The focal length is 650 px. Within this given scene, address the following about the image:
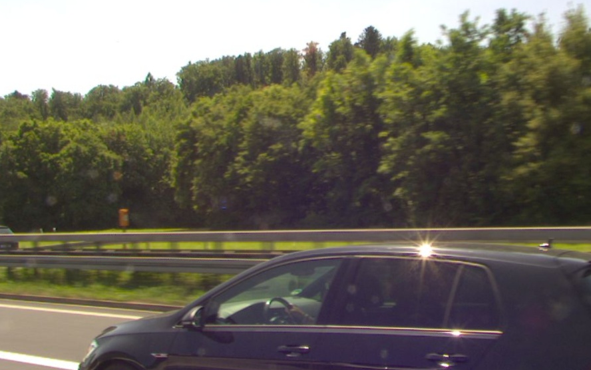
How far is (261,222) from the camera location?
5293 centimetres

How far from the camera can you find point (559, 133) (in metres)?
30.2

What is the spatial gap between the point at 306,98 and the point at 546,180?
26783 mm

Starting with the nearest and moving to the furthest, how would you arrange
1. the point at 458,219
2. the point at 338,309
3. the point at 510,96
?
the point at 338,309
the point at 510,96
the point at 458,219

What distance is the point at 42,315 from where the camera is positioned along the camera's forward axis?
42.7 feet

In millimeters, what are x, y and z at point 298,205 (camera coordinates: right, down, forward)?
(311, 1548, 51786)

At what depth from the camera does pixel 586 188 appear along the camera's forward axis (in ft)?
103

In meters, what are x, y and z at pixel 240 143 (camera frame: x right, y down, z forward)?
(-4.27, -3.16, 52.99)

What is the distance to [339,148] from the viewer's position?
44.9 metres

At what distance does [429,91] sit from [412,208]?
22.4 feet

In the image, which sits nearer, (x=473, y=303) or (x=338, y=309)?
(x=473, y=303)

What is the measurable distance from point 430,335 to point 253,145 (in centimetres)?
4661

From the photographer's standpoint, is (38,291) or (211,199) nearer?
(38,291)

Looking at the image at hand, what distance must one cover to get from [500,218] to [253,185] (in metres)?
19.6

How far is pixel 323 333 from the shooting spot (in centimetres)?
347

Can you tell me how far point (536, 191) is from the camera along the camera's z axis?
30.4 metres

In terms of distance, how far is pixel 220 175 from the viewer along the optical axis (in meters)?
54.4

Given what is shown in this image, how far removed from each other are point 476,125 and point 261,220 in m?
23.0

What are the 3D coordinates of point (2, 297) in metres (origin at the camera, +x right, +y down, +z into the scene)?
(-7.54, 2.81, 17.20)

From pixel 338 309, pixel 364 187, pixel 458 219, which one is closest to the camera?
pixel 338 309

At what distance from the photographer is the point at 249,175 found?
49.5 meters

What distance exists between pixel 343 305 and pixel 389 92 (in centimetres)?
3437

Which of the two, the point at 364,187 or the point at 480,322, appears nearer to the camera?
the point at 480,322
